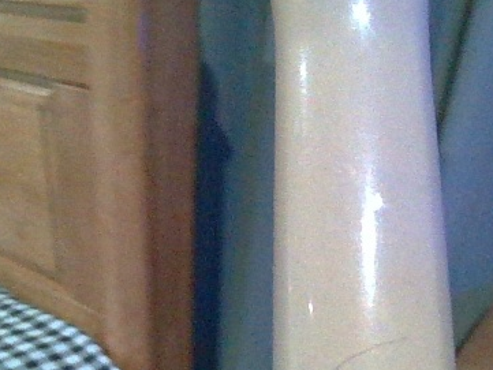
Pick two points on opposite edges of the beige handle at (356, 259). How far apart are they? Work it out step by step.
Actual size ≈ 2.4 cm
Opposite edges: (274, 262), (445, 256)
Apparent size = √((445 − 274)² + (262 − 256)²) = 171 px
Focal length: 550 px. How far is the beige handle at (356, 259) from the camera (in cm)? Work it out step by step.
Depth = focal length × actual size ÷ apparent size = 550 × 2.4 ÷ 171 = 7.7 cm
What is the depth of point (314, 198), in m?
0.077
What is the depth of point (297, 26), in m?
0.084
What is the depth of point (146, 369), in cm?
49.1
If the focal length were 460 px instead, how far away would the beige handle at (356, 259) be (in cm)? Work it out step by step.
Depth = focal length × actual size ÷ apparent size = 460 × 2.4 ÷ 171 = 6.5 cm
